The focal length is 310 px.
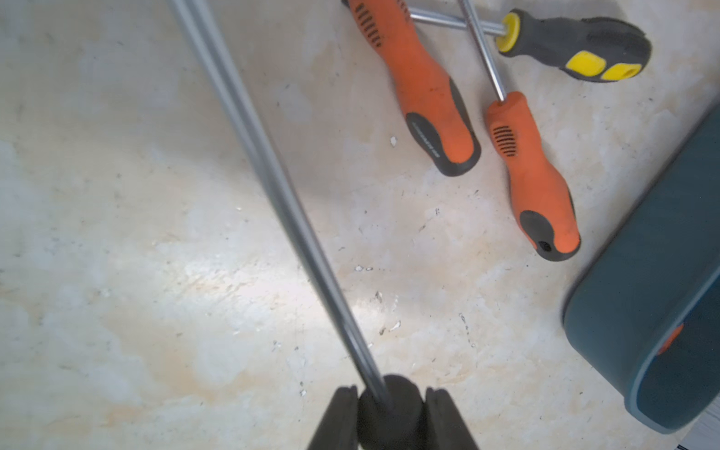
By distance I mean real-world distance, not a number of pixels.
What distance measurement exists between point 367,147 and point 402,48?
0.042 meters

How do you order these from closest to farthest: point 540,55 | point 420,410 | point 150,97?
point 420,410 → point 150,97 → point 540,55

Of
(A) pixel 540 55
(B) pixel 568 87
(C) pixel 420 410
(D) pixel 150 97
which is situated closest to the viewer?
(C) pixel 420 410

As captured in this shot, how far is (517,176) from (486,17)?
0.072m

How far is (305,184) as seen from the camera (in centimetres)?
14.1

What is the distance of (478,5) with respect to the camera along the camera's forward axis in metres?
0.134

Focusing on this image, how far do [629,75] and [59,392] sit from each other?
30.0cm

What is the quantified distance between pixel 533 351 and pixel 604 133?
16.3 centimetres

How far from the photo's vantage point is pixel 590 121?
0.177 metres

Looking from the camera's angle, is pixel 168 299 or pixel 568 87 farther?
pixel 568 87

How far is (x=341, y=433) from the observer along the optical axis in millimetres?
72

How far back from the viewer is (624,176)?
20.4cm

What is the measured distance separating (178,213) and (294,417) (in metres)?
0.130

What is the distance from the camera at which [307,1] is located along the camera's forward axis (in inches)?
4.55

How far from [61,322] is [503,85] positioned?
218 millimetres

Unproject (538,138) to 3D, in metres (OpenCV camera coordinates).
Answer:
(0.087, -0.039, 0.142)

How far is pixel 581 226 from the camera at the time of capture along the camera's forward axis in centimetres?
20.8

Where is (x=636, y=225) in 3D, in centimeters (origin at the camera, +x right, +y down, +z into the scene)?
(20.1, 0.0, 21.0)

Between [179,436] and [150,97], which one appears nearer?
[150,97]

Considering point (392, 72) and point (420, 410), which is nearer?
point (420, 410)

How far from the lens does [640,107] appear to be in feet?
0.609

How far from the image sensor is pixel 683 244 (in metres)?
0.180

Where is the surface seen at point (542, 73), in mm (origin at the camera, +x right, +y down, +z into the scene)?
(97, -75, 156)
